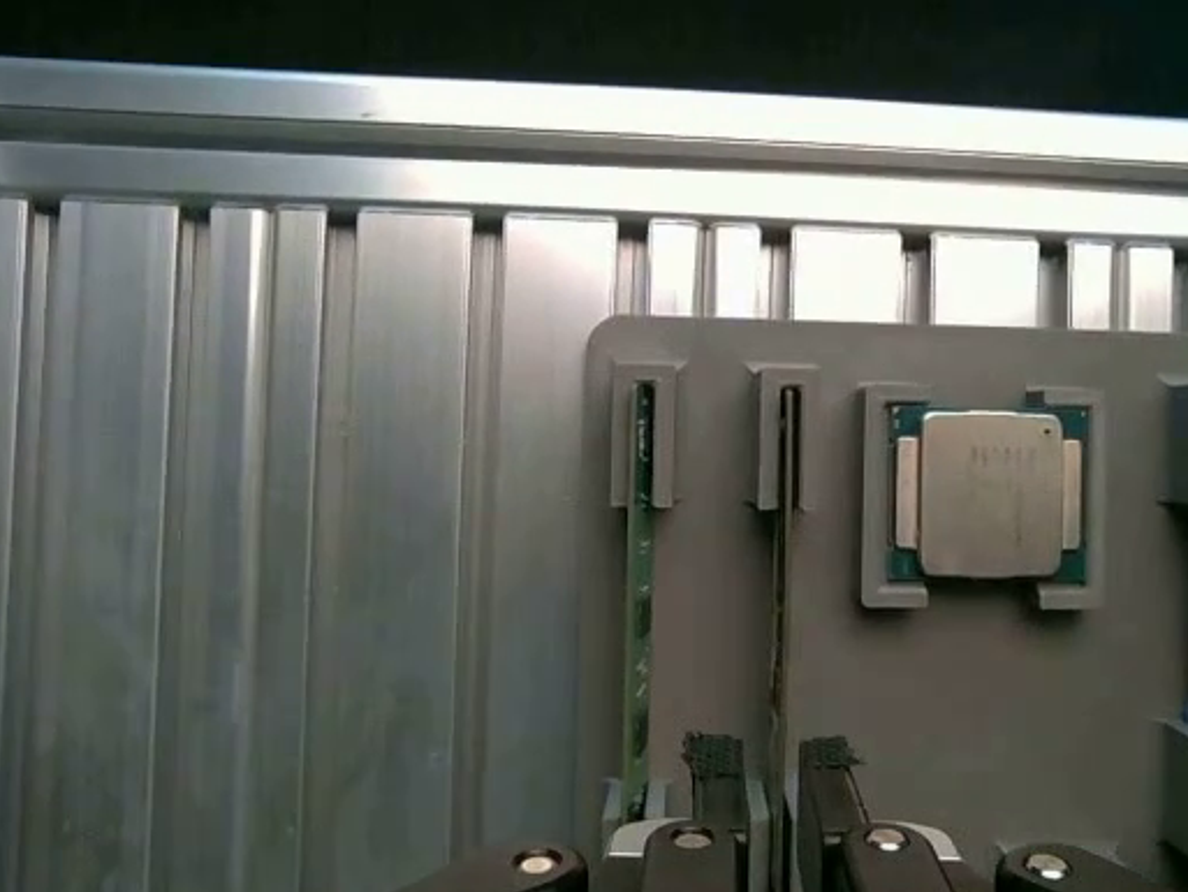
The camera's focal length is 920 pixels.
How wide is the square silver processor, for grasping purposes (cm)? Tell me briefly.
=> The width across the square silver processor works out to 3.7 cm.
